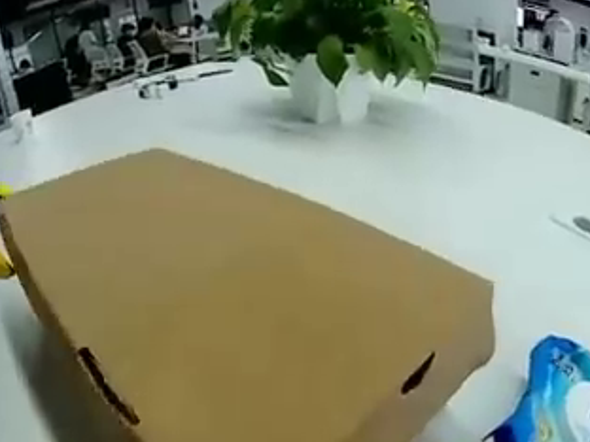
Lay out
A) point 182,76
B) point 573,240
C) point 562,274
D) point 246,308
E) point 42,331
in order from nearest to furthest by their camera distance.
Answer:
point 246,308 → point 42,331 → point 562,274 → point 573,240 → point 182,76

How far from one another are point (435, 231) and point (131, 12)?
22.467 ft

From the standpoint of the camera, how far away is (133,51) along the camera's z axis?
16.737ft

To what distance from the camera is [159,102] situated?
3.316 feet

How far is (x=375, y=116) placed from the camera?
736 mm

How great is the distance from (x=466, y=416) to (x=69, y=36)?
275.10 inches

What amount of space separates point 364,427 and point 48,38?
702.3 cm

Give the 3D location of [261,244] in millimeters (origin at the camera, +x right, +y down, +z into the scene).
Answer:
(-15, 11, 186)

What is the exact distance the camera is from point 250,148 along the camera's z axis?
59.8cm

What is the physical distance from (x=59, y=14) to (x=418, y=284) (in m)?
7.047

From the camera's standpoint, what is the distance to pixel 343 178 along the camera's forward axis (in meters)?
0.484

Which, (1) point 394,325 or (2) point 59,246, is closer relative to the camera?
(1) point 394,325

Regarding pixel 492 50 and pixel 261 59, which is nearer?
pixel 261 59

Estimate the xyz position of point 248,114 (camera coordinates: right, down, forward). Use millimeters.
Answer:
(-87, -216, 777)

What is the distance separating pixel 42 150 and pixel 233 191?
781 mm

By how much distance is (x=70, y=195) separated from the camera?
0.248 m

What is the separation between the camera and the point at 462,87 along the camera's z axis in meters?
2.880

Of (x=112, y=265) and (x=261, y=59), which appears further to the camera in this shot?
(x=261, y=59)

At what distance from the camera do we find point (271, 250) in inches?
7.13

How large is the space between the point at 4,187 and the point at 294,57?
48.3cm

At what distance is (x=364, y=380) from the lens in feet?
0.371

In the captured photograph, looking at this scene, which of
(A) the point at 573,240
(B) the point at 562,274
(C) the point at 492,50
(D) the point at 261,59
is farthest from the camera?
(C) the point at 492,50

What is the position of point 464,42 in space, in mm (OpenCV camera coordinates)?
(1379, -1501, 2806)
